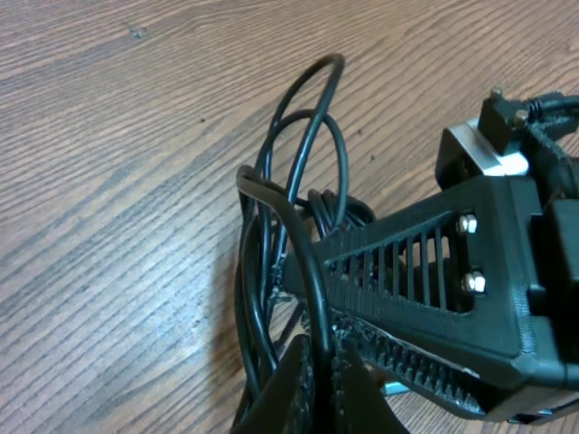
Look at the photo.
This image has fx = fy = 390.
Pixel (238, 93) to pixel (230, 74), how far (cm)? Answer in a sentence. The distance of pixel (238, 93) from pixel (230, 74) is about 1.9 centimeters.
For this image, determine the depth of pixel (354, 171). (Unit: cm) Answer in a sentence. From the viewpoint of this photo, pixel (354, 171) is 31.5 centimeters away.
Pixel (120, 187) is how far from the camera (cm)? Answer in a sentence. The camera is separated from pixel (120, 187) by 26.8 centimeters.
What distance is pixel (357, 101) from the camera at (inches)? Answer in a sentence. The distance between the lens and pixel (357, 101) is 13.5 inches.
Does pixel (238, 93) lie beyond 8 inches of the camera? Yes
